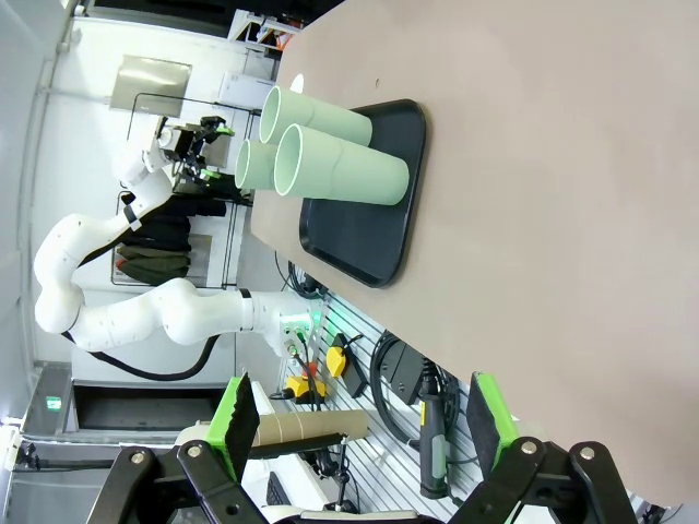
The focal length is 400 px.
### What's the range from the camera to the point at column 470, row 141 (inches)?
I'd estimate 16.4 in.

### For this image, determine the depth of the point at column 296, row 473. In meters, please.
Close to 0.976 m.

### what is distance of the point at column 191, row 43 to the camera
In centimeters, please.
It's 348.3 cm away.

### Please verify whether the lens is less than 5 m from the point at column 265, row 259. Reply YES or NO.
YES

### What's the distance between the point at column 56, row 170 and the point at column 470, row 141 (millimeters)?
They're about 4312 mm apart.

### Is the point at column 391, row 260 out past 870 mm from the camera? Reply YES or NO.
NO

